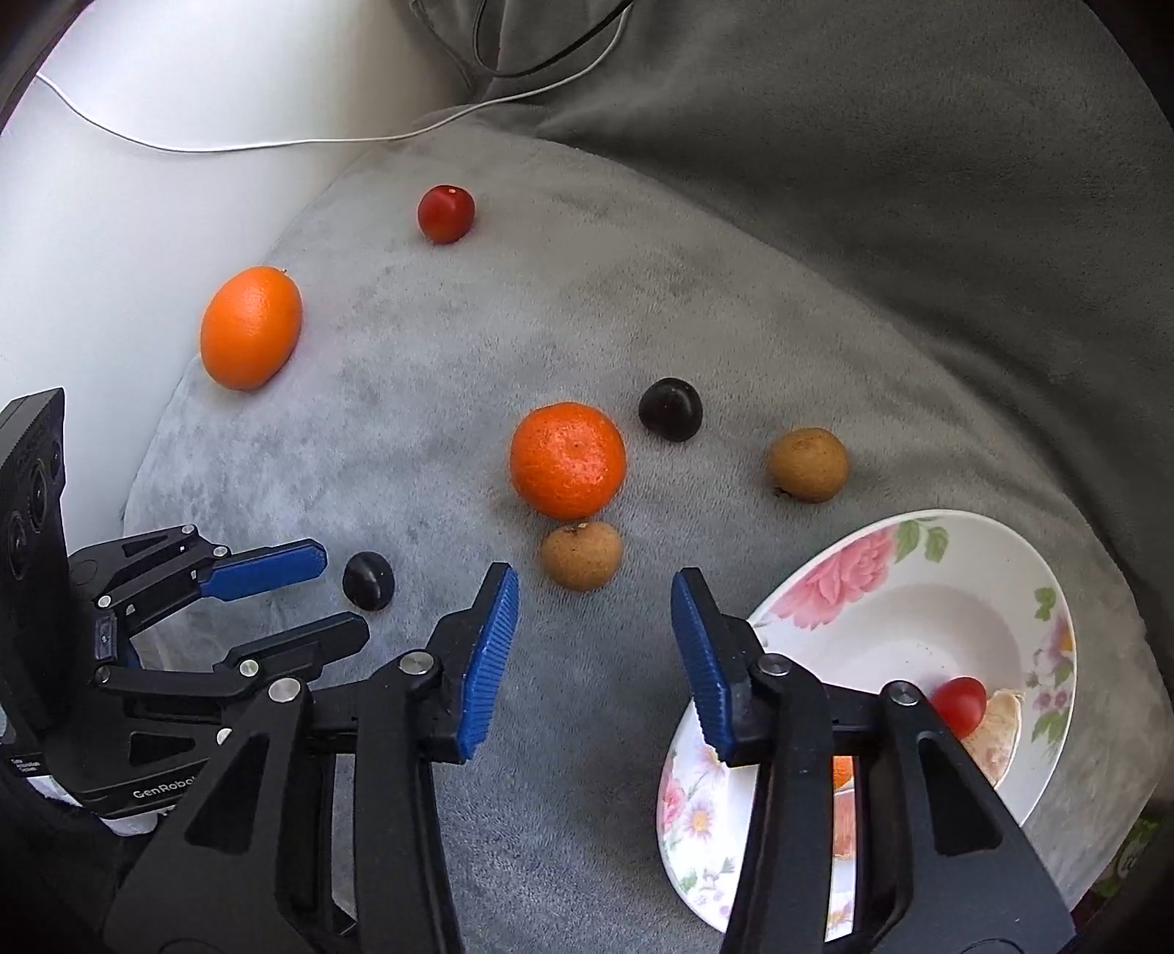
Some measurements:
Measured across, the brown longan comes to 2.9 cm.
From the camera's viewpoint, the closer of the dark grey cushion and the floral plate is the floral plate.
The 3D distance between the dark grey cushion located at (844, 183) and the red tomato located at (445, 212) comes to 19.6 cm.
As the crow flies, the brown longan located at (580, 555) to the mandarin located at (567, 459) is 3.2 cm.
